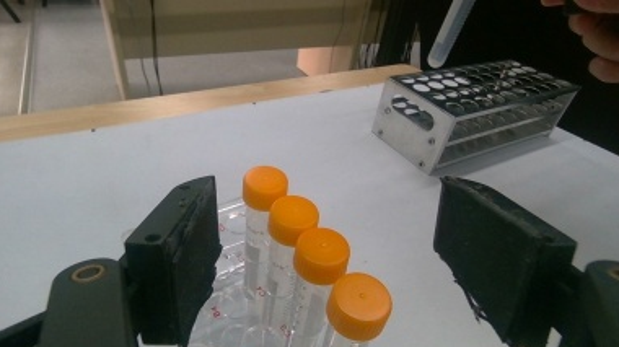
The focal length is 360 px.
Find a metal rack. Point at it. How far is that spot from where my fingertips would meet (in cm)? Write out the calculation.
Where the fingertips would meet: pixel (322, 201), depth ≈ 11.2 cm
Metal rack: pixel (474, 114), depth ≈ 35.7 cm
Forward = object depth - fingertip depth = 35.7 - 11.2 = 24.5 cm
Right of the fingertips ≈ 17.6 cm
Down from the fingertips ≈ -8.4 cm
Total distance = sqrt(forward^2 + right^2 + down^2) = sqrt(24.5^2 + 17.6^2 + (-8.4)^2) = 31.3 cm
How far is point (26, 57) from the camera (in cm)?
218.5
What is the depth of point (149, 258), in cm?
6.9
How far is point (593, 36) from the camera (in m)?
0.30
